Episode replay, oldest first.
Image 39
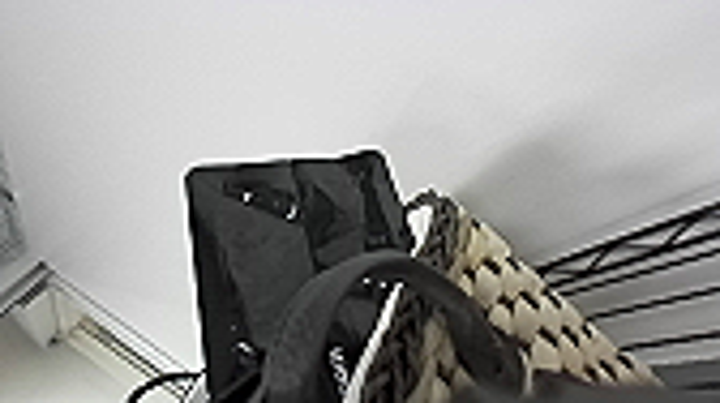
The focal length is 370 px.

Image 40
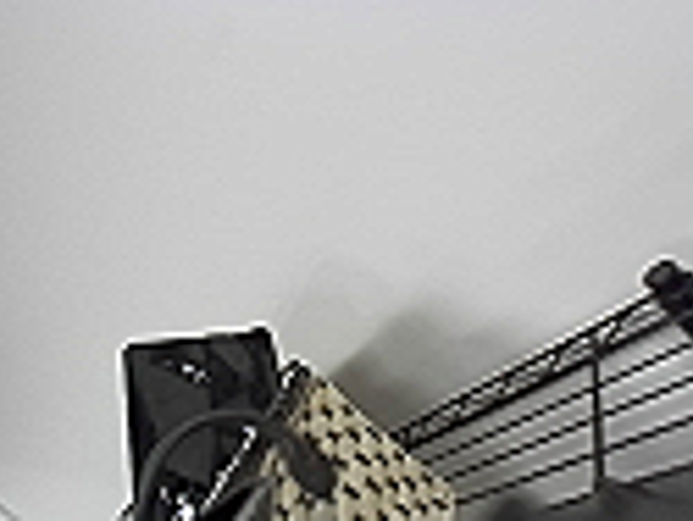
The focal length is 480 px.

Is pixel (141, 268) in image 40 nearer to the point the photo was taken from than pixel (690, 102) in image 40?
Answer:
no
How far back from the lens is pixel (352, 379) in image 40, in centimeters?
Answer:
57.9 centimetres
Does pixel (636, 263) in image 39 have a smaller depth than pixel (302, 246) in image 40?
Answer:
yes
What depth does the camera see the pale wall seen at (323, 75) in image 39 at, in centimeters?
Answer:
34.8 centimetres
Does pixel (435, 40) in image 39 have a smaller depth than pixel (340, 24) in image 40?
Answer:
yes
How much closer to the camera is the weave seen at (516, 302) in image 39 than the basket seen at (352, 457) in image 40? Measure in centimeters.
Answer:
17.5 centimetres
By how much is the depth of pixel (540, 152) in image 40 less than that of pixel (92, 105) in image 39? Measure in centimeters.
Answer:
19.8 centimetres
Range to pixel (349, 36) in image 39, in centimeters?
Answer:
31.4 centimetres
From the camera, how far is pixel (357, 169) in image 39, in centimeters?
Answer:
23.7 centimetres
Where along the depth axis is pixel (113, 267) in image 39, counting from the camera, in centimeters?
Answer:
94.5 centimetres
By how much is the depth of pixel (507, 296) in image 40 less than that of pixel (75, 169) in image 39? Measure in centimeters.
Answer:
27.1 centimetres
